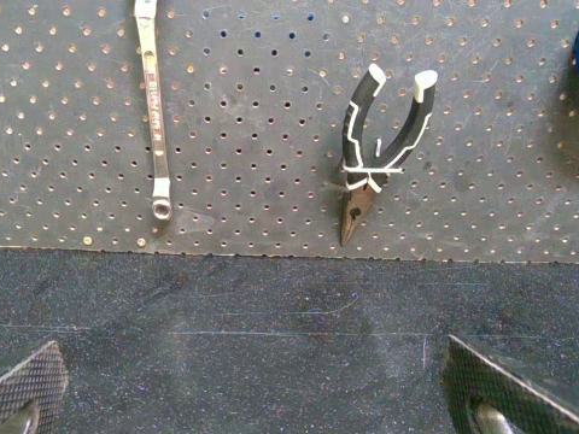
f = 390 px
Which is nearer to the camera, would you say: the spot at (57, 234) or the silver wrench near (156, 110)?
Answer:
silver wrench near (156, 110)
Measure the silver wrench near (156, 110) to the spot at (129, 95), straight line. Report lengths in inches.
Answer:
1.1
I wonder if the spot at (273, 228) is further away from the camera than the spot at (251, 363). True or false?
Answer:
true
